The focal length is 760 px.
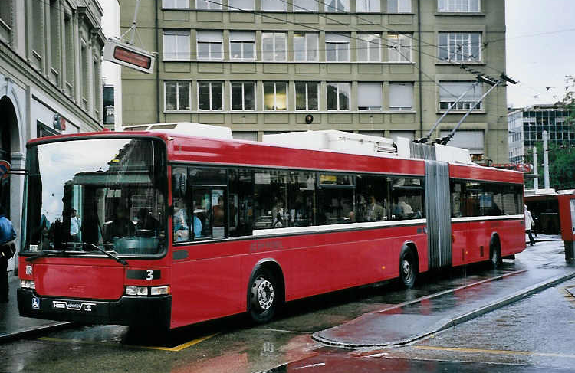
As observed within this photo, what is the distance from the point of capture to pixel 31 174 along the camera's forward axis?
9.86 metres

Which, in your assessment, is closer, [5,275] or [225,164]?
[225,164]

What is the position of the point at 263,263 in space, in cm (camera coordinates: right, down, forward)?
(-36, 115, 1132)

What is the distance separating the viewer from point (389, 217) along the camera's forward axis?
595 inches

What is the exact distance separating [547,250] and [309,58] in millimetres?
12096

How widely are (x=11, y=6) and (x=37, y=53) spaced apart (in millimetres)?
3033

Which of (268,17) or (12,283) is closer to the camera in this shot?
(12,283)

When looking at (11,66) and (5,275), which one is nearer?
(5,275)

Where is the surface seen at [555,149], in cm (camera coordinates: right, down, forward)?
(637, -88, 1824)

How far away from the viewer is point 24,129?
19.7 metres

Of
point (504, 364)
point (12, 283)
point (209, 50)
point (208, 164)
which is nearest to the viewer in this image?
point (504, 364)

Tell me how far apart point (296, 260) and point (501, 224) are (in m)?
10.4

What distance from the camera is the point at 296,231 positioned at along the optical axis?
12048 millimetres

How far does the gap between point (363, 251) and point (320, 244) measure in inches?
62.1

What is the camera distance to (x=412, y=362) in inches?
325

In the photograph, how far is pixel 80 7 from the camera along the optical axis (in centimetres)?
2652

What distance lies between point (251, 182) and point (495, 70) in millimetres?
17346

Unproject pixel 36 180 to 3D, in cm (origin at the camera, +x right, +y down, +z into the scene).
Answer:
(-326, -8, 980)

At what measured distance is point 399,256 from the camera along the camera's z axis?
15.4 m

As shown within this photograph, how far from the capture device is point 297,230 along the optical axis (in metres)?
12.1

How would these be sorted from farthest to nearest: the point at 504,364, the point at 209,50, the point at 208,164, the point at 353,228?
the point at 209,50
the point at 353,228
the point at 208,164
the point at 504,364

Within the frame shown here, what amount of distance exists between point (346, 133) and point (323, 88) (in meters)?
18.7

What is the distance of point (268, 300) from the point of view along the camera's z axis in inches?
449
